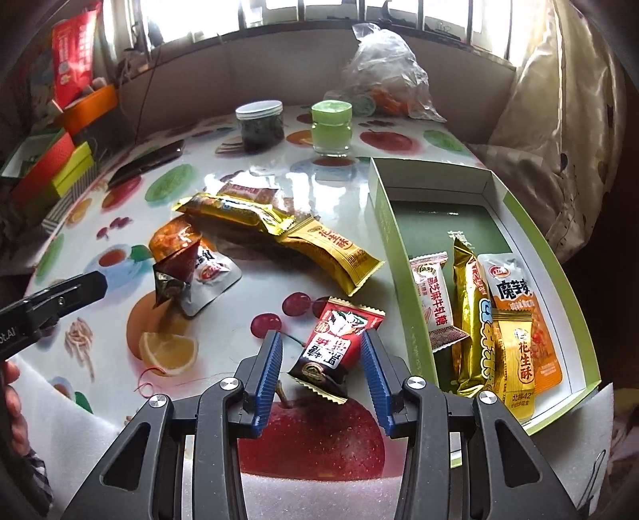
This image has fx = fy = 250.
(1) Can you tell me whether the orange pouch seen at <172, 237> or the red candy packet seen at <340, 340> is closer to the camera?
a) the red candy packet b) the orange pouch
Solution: a)
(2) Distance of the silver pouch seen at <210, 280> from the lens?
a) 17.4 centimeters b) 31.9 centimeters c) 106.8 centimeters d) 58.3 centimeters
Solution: a)
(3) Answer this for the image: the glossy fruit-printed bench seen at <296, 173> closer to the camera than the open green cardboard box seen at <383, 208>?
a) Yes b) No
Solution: b)
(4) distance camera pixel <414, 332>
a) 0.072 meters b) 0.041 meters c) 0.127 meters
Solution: c)
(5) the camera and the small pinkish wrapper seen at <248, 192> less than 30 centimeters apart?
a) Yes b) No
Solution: a)
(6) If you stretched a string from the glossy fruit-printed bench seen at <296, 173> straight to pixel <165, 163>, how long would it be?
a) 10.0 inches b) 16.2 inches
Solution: a)
